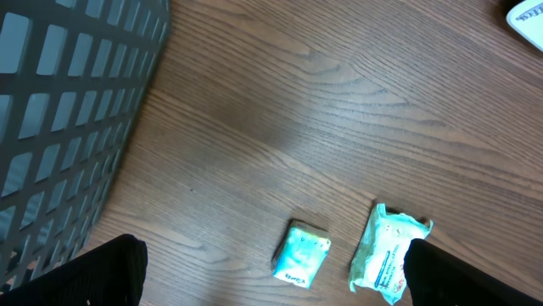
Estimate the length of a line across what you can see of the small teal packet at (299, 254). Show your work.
Actual size ≈ 5.4 cm
Endpoints: (281, 245), (320, 264)
Size in pixels = √((320 − 281)² + (264 − 245)²) = 43 px
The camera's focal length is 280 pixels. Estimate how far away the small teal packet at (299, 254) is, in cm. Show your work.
Distance = focal length × actual size ÷ size in pixels = 280 × 5.4 ÷ 43 = 35.2 cm
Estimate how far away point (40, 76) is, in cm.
13.7
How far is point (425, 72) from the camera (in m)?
0.317
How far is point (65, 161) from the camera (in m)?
0.194
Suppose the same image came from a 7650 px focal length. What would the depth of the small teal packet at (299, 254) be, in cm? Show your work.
Distance = focal length × actual size ÷ size in pixels = 7650 × 5.4 ÷ 43 = 960.7 cm
